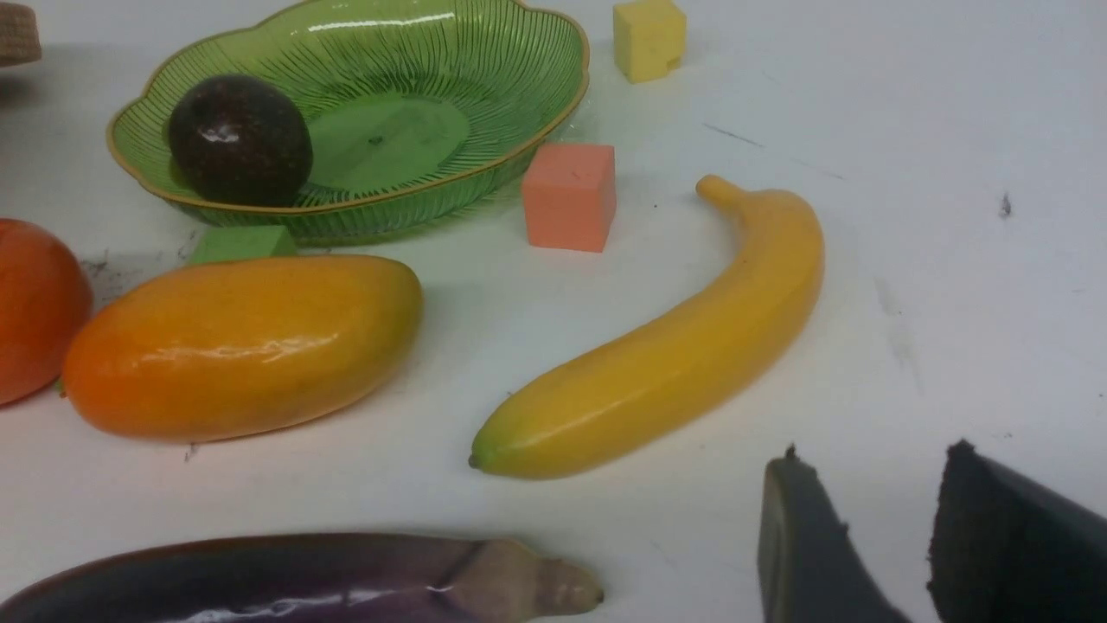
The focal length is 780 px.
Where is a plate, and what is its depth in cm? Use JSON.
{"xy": [519, 86], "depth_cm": 45.4}
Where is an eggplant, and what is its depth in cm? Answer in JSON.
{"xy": [285, 580], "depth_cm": 21.0}
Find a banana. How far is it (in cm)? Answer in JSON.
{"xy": [675, 363], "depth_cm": 26.2}
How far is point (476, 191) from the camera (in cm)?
36.1
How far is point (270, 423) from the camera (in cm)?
27.8
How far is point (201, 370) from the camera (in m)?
0.257
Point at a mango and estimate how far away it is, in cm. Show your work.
Position in the image: (243, 346)
Edge pixels: (234, 261), (251, 434)
Span in pixels = sqrt((251 - 234)^2 + (434 - 261)^2) = 174 px
True span: about 6.2 cm
Distance from the camera = focal length * true span / span in pixels = 780 * 6.2 / 174 = 27.8 cm
